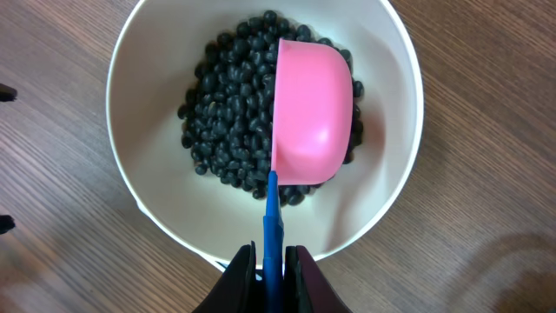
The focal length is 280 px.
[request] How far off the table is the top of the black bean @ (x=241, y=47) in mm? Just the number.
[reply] 58
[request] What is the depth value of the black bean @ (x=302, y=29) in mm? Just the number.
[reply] 182
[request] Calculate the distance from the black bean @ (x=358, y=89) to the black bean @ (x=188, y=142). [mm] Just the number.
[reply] 126
